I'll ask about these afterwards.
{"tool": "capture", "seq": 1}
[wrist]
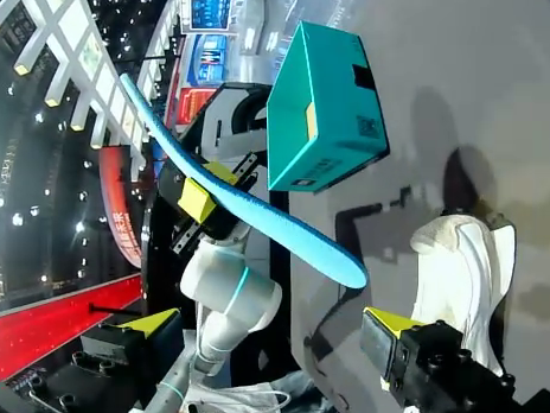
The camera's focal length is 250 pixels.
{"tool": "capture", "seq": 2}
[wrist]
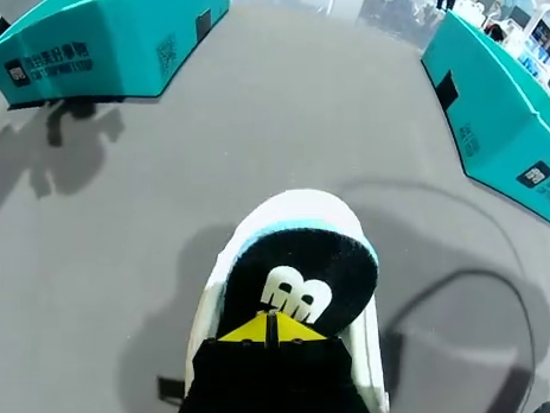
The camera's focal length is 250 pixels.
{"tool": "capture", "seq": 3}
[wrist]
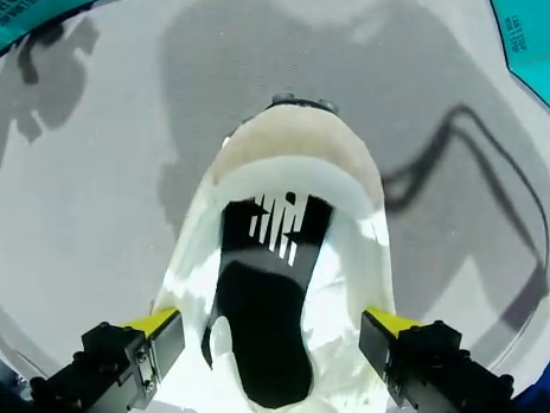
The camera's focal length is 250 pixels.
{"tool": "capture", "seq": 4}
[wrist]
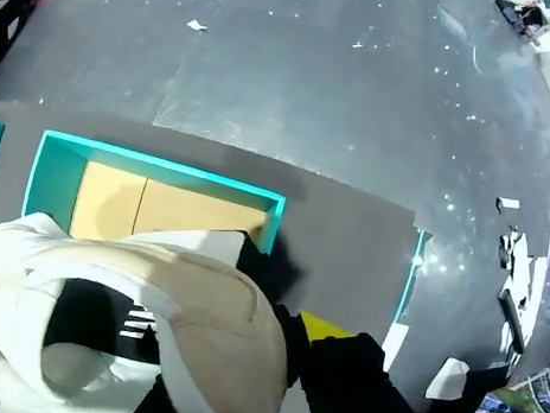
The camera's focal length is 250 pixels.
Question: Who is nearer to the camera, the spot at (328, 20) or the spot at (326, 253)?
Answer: spot at (326, 253)

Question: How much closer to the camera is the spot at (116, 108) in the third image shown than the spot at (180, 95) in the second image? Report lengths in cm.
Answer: 9.2

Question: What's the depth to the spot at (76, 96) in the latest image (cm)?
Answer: 110.1

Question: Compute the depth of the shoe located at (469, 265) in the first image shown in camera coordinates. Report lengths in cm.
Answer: 16.3

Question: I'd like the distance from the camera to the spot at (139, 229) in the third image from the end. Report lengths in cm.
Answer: 18.7

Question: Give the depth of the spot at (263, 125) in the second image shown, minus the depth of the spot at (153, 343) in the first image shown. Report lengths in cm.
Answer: 17.5

